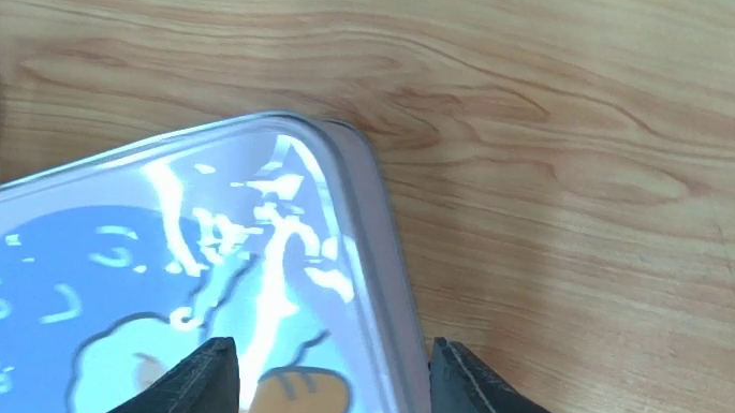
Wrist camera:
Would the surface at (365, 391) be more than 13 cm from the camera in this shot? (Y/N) Y.
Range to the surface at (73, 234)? The camera sees the surface at (73, 234) at a depth of 21.3 cm.
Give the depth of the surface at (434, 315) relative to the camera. The surface at (434, 315) sits 25.4 cm from the camera.
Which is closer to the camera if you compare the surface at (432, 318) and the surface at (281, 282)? Of the surface at (281, 282) and the surface at (432, 318), the one nearer the lens is the surface at (281, 282).
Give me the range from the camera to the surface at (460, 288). The estimated depth of the surface at (460, 288) from the camera is 25.1 cm.
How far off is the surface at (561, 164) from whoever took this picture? Relative to the camera, the surface at (561, 164) sits at a depth of 24.1 cm.
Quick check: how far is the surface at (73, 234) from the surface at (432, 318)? The distance separating the surface at (73, 234) and the surface at (432, 318) is roughly 12.8 cm.
